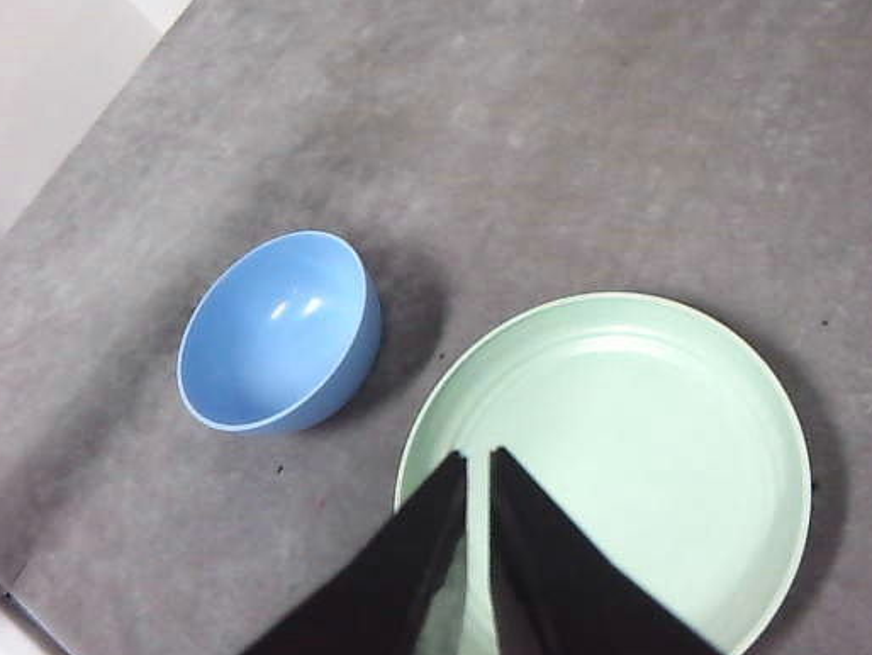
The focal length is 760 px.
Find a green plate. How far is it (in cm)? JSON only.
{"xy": [640, 411], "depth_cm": 38.8}
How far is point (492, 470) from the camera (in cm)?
11.6
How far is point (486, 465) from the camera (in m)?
0.401
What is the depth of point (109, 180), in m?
0.735
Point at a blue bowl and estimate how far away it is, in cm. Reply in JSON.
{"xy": [279, 348], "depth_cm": 50.9}
